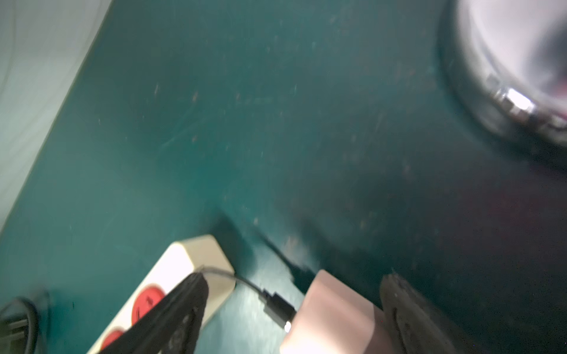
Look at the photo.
In end-effector terms, how much left/right and up/down until the tool tip points at the small pink adapter at pixel (331, 313) (millimetres)? Roughly is fine.
Answer: The lateral and vertical move bringing the gripper in line with the small pink adapter at pixel (331, 313) is 18 mm right and 3 mm down.
How far back from the lens is the small pink adapter at pixel (331, 313) (millimetres)? Roughly is fine.
Answer: Looking through the camera, the small pink adapter at pixel (331, 313) is about 88 mm away.
